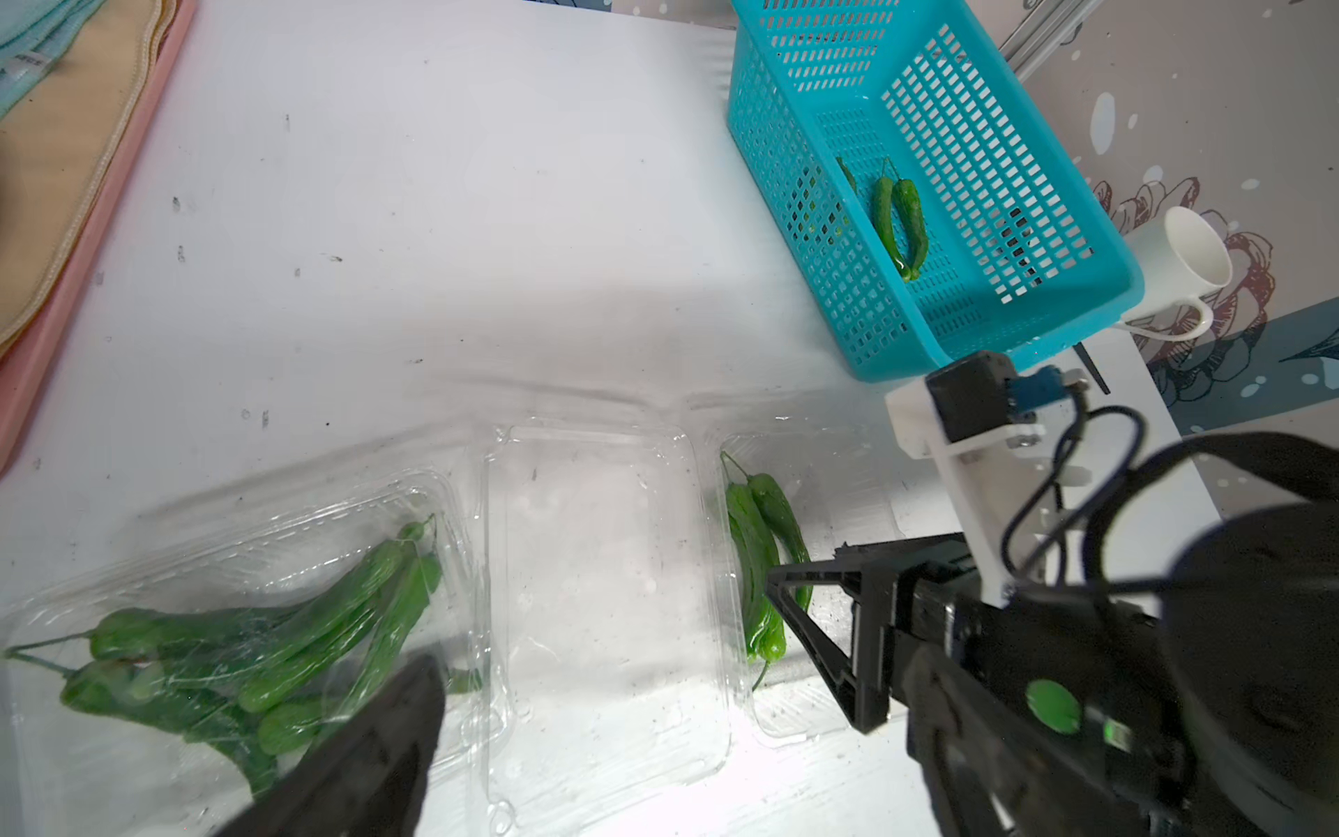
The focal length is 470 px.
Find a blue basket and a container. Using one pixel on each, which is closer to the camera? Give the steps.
Blue basket: at (867, 82), depth ≈ 50.6 cm
Container: at (164, 794), depth ≈ 22.1 cm
Comparison: 22.1 < 50.6
Closer: container
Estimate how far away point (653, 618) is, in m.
0.30
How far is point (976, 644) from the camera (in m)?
0.18
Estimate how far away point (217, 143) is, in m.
0.32
